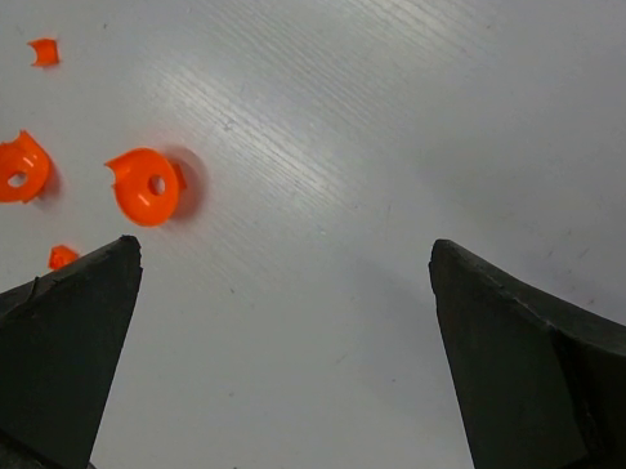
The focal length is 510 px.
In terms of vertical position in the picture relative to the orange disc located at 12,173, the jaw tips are further down.
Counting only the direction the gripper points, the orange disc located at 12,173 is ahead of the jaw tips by 15 cm.
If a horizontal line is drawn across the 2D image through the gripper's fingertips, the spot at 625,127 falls above it.
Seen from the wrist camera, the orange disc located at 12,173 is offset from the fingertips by 20 cm left.
